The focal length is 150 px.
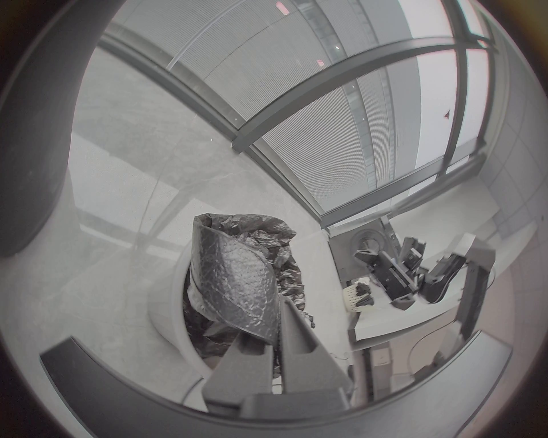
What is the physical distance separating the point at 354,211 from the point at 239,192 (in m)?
1.497

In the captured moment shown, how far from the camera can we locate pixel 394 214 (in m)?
1.610

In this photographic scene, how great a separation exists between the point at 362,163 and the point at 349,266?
114.9 centimetres

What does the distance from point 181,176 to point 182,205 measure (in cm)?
11.2

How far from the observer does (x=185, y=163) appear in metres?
0.464

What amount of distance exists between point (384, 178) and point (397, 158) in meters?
0.270

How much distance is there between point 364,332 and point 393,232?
1116 millimetres

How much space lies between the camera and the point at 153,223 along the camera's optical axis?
1.000 feet

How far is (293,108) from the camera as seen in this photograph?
651 mm

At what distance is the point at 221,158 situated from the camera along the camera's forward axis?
2.173 feet

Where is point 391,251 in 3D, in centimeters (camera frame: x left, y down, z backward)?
(-128.5, 34.4, -133.4)

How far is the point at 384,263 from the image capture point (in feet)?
0.778

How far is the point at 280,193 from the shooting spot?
114.9cm

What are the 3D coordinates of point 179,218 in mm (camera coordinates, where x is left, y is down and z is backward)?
(266, -5, -374)

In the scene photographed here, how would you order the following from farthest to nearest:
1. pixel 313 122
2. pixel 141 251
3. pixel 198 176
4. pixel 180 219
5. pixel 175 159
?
pixel 313 122
pixel 198 176
pixel 175 159
pixel 180 219
pixel 141 251

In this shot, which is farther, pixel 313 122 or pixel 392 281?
pixel 313 122

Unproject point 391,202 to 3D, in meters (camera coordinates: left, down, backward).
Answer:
(-1.578, -0.237, -1.654)

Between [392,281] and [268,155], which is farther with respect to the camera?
[268,155]

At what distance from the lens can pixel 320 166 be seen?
1.199 m

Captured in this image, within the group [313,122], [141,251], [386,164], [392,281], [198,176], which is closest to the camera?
[392,281]

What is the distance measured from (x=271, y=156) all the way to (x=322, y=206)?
957mm

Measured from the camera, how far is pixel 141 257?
254mm

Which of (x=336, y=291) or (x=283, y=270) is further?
(x=336, y=291)
